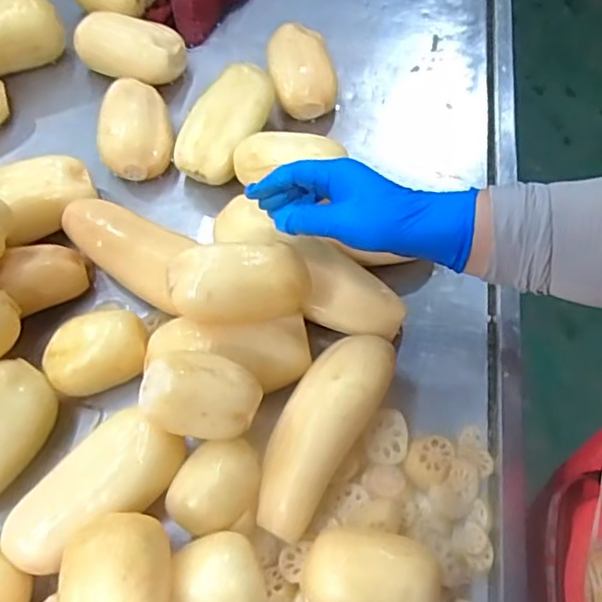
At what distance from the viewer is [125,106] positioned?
0.640 metres

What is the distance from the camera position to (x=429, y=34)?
0.726m

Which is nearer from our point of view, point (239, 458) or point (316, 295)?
point (239, 458)

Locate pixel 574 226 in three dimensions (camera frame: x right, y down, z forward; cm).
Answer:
(18.8, -5.1, 40.5)

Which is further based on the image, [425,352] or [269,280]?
[425,352]

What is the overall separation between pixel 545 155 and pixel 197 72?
49.04 inches

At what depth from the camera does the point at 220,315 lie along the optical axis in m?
0.491

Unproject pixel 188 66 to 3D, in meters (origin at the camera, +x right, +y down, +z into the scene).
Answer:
(-0.135, -0.283, 0.736)

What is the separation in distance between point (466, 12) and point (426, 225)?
1.458 ft

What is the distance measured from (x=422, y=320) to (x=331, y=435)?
0.165 m

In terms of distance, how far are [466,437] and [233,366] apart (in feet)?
0.699

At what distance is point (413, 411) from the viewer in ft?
1.738

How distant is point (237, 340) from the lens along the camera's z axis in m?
0.500

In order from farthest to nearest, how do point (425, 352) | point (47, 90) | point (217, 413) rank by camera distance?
point (47, 90)
point (425, 352)
point (217, 413)

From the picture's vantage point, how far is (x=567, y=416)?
1.444 meters

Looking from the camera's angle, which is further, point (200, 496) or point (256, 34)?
point (256, 34)

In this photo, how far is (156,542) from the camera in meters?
0.404

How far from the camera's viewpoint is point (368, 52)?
726 millimetres

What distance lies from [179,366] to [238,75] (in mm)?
340

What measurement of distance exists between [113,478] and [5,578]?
0.349 feet

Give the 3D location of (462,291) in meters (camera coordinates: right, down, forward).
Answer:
(0.156, -0.008, 0.569)

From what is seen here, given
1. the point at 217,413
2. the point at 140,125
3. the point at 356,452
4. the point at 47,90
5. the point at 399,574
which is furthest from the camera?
the point at 47,90

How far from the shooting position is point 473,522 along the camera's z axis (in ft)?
1.555
